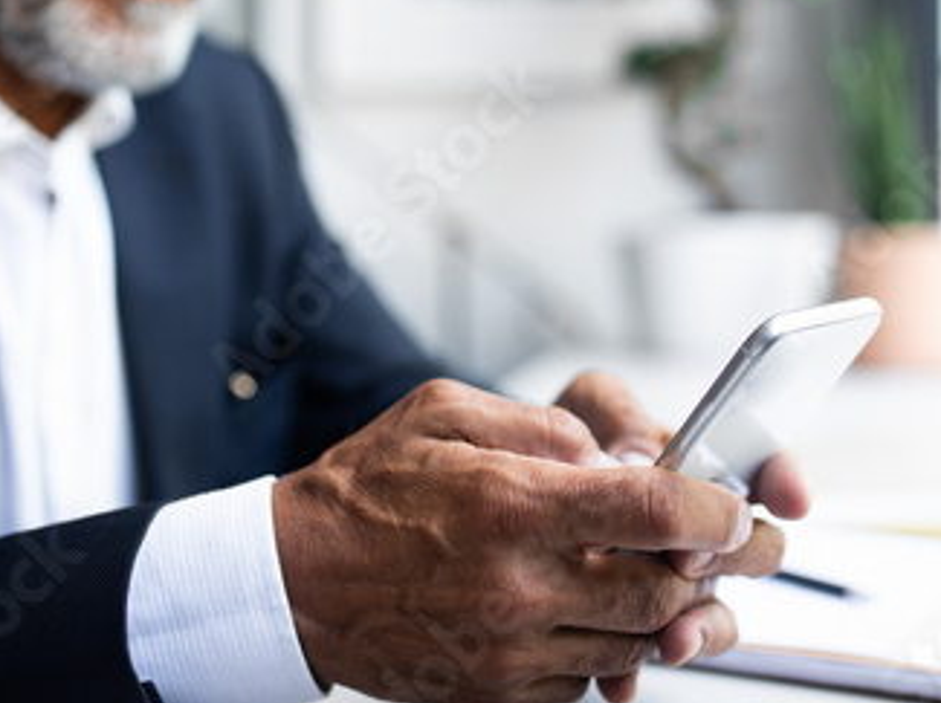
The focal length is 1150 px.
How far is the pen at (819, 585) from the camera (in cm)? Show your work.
Edges: (775, 574), (857, 596)
Real size across the view ≈ 4.8 cm
Size in pixels = √((857 − 775)² + (596 − 574)²) = 85 px
Depth = focal length × real size ÷ size in pixels = 1150 × 4.8 ÷ 85 = 64.9 cm
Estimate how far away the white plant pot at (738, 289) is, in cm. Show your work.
Edges: (621, 261), (837, 261)
Real size across the view ≈ 28.7 cm
Size in pixels = 837 − 621 = 216 px
Depth = focal length × real size ÷ size in pixels = 1150 × 28.7 ÷ 216 = 152.8 cm
